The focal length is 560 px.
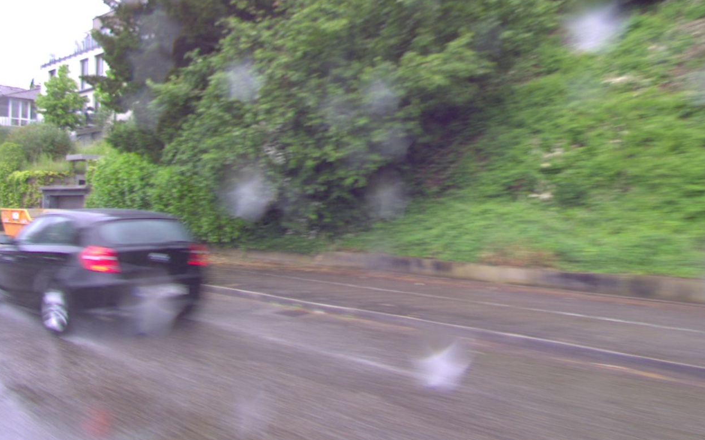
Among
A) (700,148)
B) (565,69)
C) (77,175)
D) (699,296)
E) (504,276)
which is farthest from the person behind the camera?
(77,175)

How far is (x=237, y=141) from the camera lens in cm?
1181

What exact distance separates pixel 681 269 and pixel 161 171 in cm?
1374

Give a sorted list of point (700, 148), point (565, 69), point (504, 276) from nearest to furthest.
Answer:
point (504, 276) < point (700, 148) < point (565, 69)

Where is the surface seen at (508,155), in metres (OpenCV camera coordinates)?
(3.84, -1.53, 13.53)

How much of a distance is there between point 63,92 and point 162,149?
1162 inches

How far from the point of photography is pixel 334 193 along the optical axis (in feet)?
39.3

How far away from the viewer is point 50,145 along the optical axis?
33238 mm

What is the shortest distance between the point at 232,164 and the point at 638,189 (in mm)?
8178

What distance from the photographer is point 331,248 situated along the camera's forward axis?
41.3ft

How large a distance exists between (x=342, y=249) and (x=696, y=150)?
24.7ft

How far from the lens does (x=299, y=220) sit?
13.1 meters

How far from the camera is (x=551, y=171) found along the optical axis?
12.5 metres

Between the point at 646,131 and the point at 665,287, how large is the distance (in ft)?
11.1

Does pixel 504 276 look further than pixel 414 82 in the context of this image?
No

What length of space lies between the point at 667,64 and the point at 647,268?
828cm

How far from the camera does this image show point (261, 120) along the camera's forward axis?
1112cm

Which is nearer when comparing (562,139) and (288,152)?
(288,152)

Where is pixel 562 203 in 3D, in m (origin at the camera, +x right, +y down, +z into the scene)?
(4.34, -0.32, 11.37)

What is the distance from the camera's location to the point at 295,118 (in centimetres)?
1144

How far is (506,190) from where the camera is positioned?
12.6m

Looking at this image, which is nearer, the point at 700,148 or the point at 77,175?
the point at 700,148

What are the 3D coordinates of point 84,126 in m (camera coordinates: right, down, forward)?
(-19.51, -6.70, 41.84)
